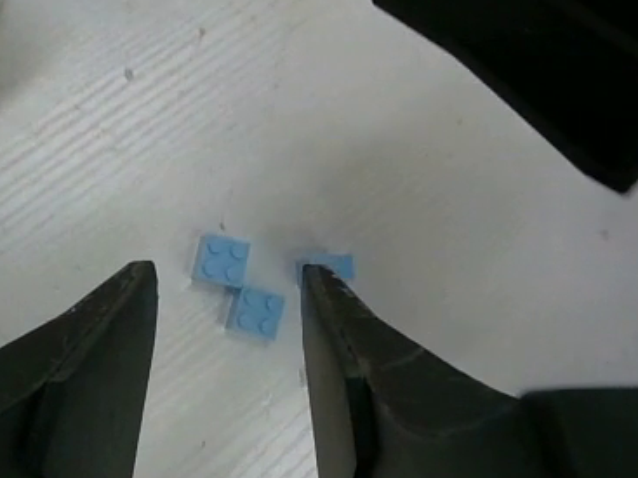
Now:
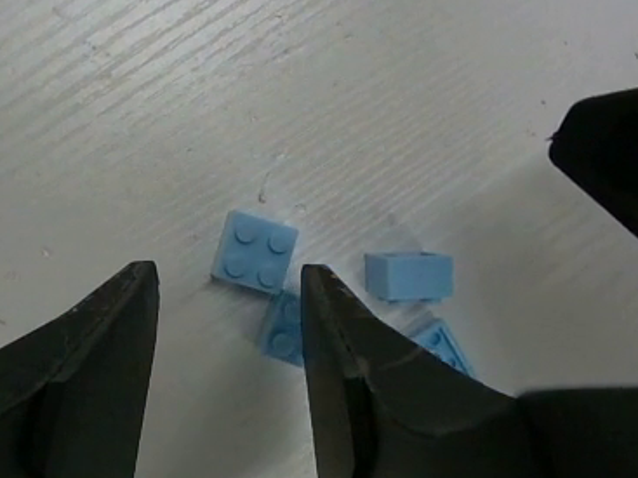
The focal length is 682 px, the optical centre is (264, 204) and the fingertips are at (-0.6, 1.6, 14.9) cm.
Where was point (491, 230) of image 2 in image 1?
[377, 238]
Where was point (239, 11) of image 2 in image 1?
[198, 103]
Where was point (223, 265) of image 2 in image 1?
[201, 268]
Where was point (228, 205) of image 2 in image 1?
[200, 232]
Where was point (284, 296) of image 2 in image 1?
[245, 288]
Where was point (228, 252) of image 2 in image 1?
[204, 260]
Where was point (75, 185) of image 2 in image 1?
[95, 223]
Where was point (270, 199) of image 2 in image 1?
[228, 226]
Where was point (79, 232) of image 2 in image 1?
[99, 254]
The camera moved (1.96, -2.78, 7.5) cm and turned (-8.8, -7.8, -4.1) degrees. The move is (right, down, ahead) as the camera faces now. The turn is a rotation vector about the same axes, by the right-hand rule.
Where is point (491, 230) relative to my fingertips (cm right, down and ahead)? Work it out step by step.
Same point in image 1: (377, 238)
Lens distortion: small
Without the rotation = (377, 238) rotated by (8.8, 7.8, 4.1) degrees = (477, 144)
Disparity in y = 144 - 230 = -86 px
Pixels from centre = 144 - 204 = -60 px
Depth = (focal length · move down - pixels from centre · move ahead) / disparity = (682 · (-2.78) - (-60) · 7.5) / (-86) = (-1895.96 - (-450)) / (-86) = -1445.96 / (-86) = 16.8 cm
Right of the camera = (x - centre x) · depth / focal length = (491 - 264) · 16.8 / 682 = 5.6 cm
Down from the camera = (y - centre y) · depth / focal length = (230 - 204) · 16.8 / 682 = 0.6 cm
Offset = (right, down, depth) - fingertips = (5.6, 0.6, 16.8) - (-0.6, 1.6, 14.9) = (6.2, -1.0, 1.9) cm
Between the fingers? no
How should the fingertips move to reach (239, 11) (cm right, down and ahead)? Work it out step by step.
Same point in image 1: (198, 103)
Lens distortion: small
Without the rotation = (198, 103) rotated by (8.8, 7.8, 4.1) degrees = (302, -8)
Disparity in x = 302 - 239 = 63 px
Pixels from centre = 302 - 264 = 38 px
Depth = (focal length · move right - pixels from centre · move ahead) / disparity = (682 · 1.96 - 38 · 7.5) / 63 = (1336.72 - 285) / 63 = 1051.72 / 63 = 16.7 cm
Right of the camera = (x - centre x) · depth / focal length = (239 - 264) · 16.7 / 682 = -0.6 cm
Down from the camera = (y - centre y) · depth / focal length = (11 - 204) · 16.7 / 682 = -4.7 cm
Offset = (right, down, depth) - fingertips = (-0.6, -4.7, 16.7) - (-0.6, 1.6, 14.9) = (0.0, -6.3, 1.8) cm
Between the fingers? no
